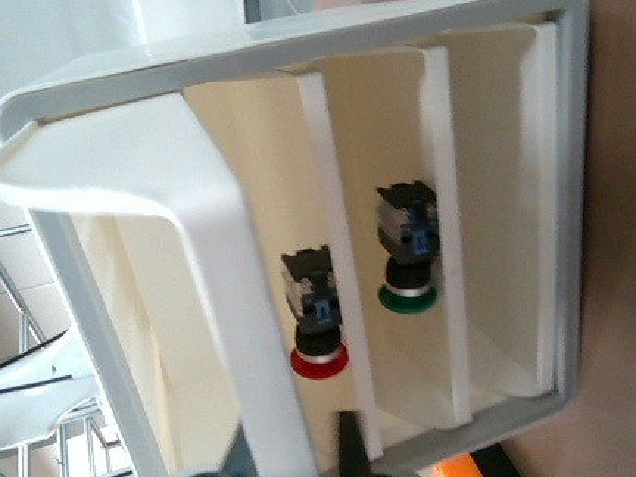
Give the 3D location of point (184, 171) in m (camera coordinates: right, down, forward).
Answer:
(-0.030, -0.015, 0.130)

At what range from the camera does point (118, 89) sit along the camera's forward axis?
23.8cm

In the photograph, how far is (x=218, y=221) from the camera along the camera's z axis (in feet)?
0.382

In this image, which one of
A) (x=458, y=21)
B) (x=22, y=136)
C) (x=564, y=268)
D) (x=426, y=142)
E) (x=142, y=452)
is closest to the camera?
(x=22, y=136)

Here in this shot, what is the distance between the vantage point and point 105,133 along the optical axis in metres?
0.192

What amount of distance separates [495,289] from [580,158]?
4.46 inches

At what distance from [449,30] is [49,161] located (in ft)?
0.641

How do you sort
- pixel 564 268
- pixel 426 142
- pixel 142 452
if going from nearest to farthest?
pixel 142 452
pixel 426 142
pixel 564 268

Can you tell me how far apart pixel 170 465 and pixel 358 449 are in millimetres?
211

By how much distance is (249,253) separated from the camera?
11.9 centimetres

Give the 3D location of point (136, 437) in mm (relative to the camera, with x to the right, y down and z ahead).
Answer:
(-93, 102, 291)

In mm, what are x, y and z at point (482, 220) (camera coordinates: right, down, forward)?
(111, -12, 383)

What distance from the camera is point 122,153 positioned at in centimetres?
15.8

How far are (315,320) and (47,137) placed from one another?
182mm

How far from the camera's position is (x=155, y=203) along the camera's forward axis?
11.9cm

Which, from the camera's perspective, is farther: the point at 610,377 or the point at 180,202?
the point at 610,377

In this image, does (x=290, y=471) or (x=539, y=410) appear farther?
(x=539, y=410)

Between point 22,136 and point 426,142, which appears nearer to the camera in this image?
point 22,136

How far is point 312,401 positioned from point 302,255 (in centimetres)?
11.0

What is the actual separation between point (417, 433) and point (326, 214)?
0.187 meters

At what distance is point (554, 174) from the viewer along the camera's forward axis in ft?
1.085

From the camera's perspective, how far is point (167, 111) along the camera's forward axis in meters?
0.209

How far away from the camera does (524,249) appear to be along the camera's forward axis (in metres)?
0.372
